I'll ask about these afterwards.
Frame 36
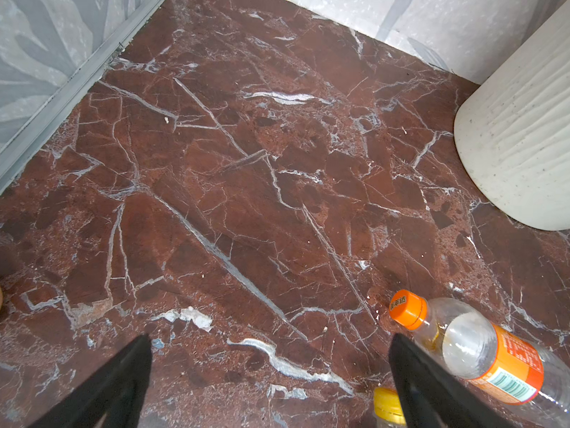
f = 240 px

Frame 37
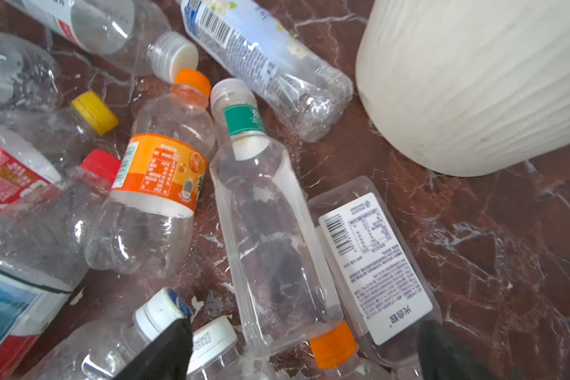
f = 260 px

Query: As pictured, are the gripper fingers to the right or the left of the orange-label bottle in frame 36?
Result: left
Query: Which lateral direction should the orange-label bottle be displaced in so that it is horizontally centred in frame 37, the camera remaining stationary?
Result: right
